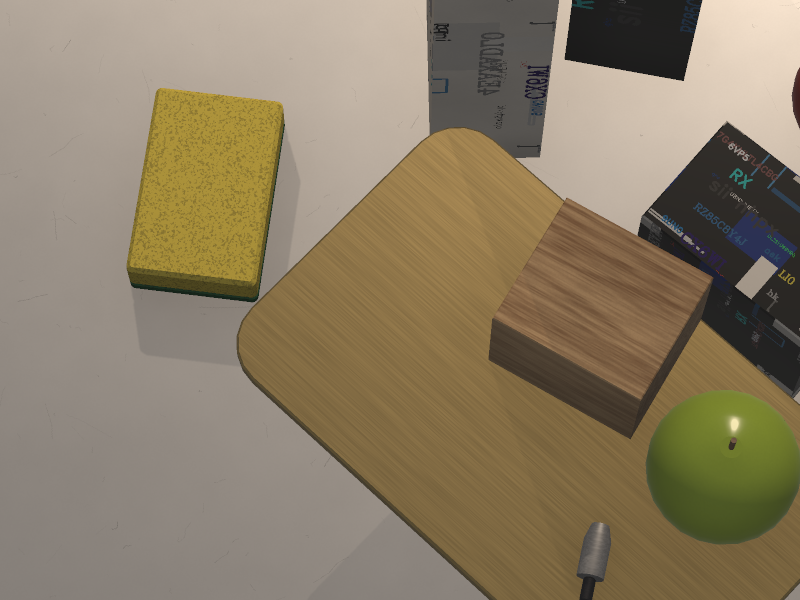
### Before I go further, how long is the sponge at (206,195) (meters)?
0.1 m.

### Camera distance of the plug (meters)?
1.2 m.

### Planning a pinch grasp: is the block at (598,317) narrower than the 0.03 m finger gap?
No.

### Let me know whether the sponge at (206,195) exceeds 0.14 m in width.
No.

